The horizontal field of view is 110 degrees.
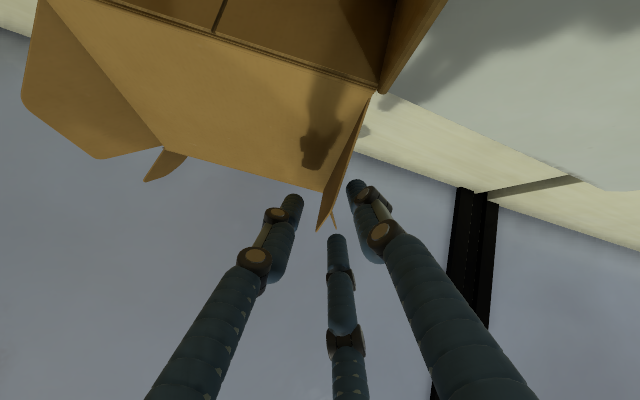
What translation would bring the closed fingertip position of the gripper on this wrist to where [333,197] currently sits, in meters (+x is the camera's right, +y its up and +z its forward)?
(0.002, 0.016, -0.023)

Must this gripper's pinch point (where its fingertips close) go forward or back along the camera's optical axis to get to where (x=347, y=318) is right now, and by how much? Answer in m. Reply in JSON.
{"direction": "back", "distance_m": 0.051}

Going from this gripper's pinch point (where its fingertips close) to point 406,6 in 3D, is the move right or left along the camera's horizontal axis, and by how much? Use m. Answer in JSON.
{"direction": "right", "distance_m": 0.030}

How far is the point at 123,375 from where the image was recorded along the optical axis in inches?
10.54

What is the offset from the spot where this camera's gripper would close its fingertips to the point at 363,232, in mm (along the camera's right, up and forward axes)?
(13, 0, -64)

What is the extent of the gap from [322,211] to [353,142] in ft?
0.240

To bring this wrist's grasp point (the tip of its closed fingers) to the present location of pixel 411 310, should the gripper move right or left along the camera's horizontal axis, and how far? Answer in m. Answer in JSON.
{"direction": "right", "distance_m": 0.017}

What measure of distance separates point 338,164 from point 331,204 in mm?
35

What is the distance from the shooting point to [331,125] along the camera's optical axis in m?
0.140

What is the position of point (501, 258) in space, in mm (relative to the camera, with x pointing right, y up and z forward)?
(336, -108, 421)

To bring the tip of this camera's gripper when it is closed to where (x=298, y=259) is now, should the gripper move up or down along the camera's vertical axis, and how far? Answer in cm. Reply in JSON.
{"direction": "down", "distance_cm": 7.3}

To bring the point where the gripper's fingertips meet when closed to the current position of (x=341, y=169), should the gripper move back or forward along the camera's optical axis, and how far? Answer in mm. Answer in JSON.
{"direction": "back", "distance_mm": 25}

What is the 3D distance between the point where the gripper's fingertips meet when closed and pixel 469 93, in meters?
0.145

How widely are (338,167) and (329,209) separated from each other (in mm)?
32

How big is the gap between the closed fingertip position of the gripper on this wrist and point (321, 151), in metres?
0.050

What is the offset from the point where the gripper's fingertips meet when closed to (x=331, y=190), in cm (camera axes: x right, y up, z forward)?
(0.2, 2.1, -0.4)

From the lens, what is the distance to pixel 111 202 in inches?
11.39

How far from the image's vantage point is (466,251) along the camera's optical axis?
15.55 inches

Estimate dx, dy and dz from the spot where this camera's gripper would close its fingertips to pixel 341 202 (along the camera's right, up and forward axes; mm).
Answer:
(28, 10, 197)

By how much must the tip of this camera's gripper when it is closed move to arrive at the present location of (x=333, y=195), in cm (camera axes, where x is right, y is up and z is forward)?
(0.2, 1.7, -2.1)
